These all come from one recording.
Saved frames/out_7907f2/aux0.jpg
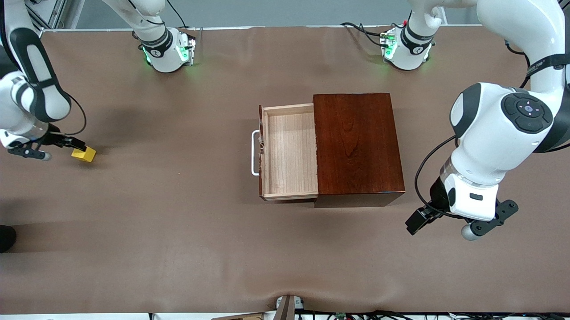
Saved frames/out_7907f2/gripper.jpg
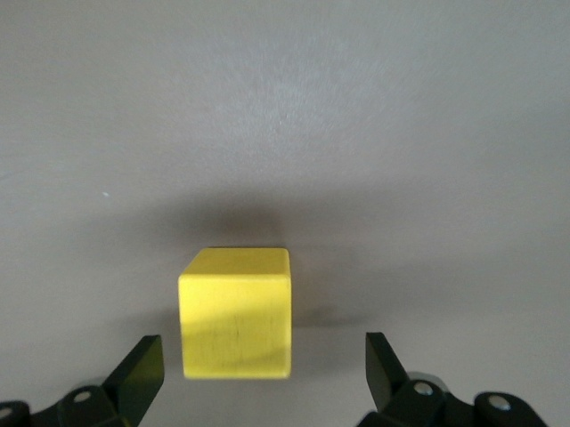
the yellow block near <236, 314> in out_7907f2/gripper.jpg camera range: 15.1 cm
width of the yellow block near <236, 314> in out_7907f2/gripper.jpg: 4.9 cm
